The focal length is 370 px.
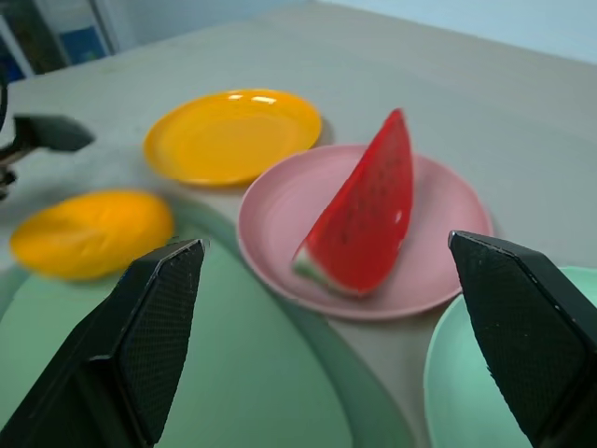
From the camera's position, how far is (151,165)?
0.370m

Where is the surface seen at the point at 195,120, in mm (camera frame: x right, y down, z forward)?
(-120, -126, 455)

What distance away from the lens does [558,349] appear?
0.205 feet

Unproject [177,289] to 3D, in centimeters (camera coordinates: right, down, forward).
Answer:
(-2.6, 1.5, 8.2)

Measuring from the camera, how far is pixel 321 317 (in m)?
0.245

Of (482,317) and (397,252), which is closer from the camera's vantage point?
(482,317)

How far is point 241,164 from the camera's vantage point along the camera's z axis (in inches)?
15.03

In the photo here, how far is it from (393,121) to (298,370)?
0.614ft

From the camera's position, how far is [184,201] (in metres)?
0.348

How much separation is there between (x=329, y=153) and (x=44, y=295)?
271 mm

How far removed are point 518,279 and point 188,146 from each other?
15.56 inches

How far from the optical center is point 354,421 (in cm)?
19.9

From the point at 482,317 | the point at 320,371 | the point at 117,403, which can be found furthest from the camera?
the point at 320,371

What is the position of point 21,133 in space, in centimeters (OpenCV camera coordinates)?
(-20.1, -6.7, 27.2)

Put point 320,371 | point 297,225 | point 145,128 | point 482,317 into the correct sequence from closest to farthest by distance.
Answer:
point 482,317 < point 320,371 < point 297,225 < point 145,128

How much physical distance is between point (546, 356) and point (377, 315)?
17.0 centimetres

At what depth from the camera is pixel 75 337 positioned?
60 millimetres

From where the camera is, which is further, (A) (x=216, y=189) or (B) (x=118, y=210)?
(A) (x=216, y=189)

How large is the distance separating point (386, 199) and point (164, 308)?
0.211 m

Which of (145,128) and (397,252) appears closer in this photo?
(397,252)

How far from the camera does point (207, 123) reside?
454 mm

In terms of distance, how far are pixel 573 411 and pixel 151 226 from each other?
257mm

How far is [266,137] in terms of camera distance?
1.375ft
